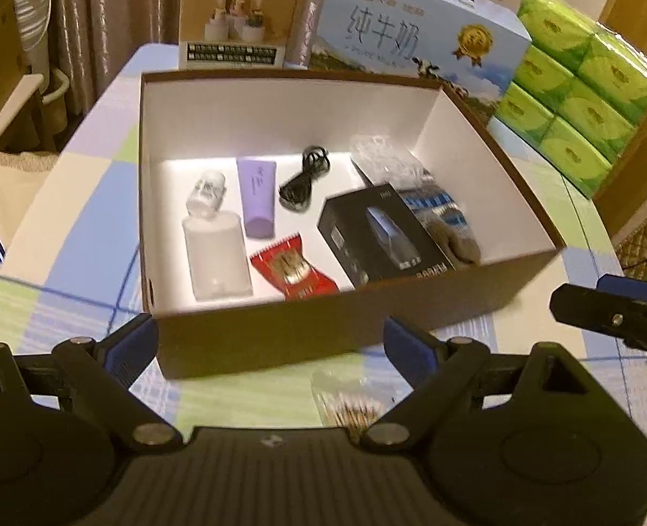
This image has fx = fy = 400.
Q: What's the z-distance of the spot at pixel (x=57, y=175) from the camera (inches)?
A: roughly 14.2 inches
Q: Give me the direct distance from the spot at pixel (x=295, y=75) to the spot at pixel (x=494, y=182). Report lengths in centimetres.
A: roughly 23.4 centimetres
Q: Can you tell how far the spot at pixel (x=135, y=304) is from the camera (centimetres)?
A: roughly 31.6 centimetres
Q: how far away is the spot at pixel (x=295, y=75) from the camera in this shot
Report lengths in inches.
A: roughly 14.5 inches
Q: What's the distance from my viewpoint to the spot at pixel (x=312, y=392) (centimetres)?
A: roughly 31.9 centimetres
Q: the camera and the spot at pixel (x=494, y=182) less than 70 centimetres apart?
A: yes
